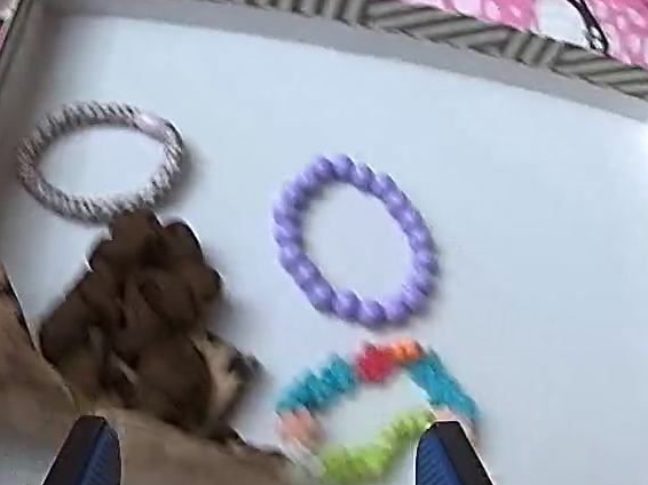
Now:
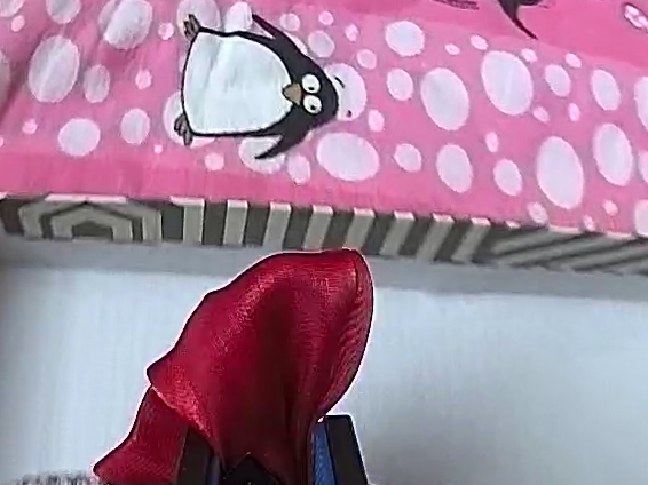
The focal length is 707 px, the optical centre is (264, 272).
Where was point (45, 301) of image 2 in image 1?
[97, 33]
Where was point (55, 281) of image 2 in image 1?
[104, 23]
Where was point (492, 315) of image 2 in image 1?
[374, 66]
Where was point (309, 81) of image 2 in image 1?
out of view
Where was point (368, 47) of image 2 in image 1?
out of view
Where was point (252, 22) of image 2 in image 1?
out of view
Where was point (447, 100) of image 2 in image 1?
out of view
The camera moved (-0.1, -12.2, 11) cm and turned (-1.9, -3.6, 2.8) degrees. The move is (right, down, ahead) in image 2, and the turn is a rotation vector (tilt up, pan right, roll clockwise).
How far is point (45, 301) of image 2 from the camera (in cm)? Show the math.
Match in image 1: (97, 33)
Lens distortion: too large to triangulate
Depth by eye ≈ 18.5 cm
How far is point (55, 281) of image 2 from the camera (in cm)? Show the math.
Match in image 1: (104, 23)
Lens distortion: too large to triangulate
Depth by eye ≈ 18.7 cm
